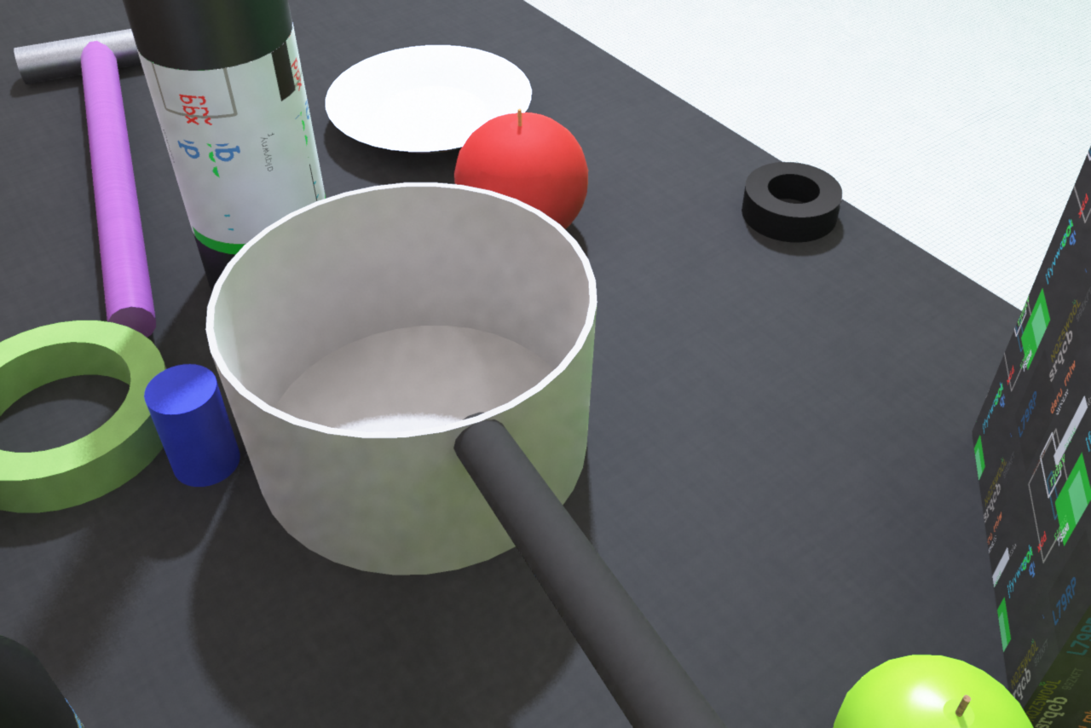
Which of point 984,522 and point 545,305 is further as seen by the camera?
point 545,305

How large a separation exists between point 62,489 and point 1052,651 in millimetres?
427

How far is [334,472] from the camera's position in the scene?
41.8 cm

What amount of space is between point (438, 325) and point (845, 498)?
23.4 centimetres

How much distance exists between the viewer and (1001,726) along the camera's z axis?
347mm

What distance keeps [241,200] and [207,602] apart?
0.21 metres

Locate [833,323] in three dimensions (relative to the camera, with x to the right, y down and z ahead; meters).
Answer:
(0.161, -0.023, 0.584)

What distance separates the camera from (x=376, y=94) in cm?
75.1

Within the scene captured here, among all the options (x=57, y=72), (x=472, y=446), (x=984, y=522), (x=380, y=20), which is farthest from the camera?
(x=380, y=20)

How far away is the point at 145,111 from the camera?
0.75m

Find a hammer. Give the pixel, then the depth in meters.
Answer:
[106, 163], 0.659 meters

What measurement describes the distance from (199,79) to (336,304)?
129 mm

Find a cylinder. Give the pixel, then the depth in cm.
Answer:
(193,424), 47.5 cm

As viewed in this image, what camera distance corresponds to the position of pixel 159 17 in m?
0.47

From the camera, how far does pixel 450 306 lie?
569 mm

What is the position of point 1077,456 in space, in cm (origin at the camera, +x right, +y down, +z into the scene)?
(19.4, 3.4, 38.1)

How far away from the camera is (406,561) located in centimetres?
45.9

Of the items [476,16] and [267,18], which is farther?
[476,16]

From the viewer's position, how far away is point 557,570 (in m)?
0.34
